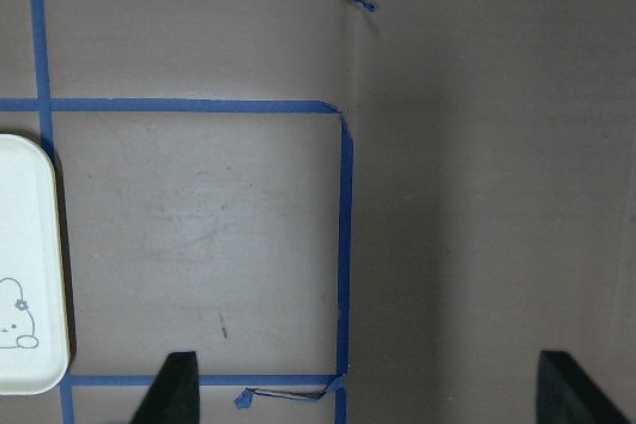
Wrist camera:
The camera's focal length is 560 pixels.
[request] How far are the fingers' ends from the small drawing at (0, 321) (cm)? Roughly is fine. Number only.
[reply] 43
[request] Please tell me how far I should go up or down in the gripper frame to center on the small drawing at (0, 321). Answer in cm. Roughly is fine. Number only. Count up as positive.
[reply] -11
